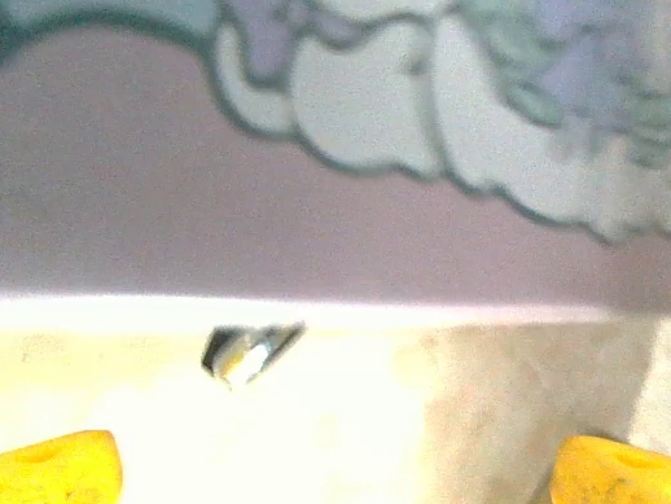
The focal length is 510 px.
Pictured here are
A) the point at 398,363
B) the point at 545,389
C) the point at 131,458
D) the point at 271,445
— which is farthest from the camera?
the point at 545,389

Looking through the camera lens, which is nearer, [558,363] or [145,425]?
[145,425]

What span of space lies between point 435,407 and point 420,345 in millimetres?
27

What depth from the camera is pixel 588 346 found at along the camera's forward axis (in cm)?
22.5

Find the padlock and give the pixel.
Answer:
(248,351)

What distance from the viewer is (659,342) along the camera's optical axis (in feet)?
0.91

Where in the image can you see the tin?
(352, 204)

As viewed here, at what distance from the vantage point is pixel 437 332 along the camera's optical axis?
0.16m

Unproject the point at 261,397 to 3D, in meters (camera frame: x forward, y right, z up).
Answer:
(0.124, -0.018, -0.036)

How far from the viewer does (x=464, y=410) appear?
17.8 cm

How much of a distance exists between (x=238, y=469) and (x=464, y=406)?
87mm

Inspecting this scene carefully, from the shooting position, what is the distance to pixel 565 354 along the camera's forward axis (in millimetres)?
213

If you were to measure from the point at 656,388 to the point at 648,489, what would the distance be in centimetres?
26.8

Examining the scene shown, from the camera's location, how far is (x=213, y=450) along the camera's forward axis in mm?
119

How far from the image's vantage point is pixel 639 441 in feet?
0.96

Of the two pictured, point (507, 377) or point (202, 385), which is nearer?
point (202, 385)

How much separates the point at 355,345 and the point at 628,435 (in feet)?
0.75

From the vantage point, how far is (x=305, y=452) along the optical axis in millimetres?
137

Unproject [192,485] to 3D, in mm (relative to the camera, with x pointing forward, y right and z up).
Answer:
(118, -34, -55)
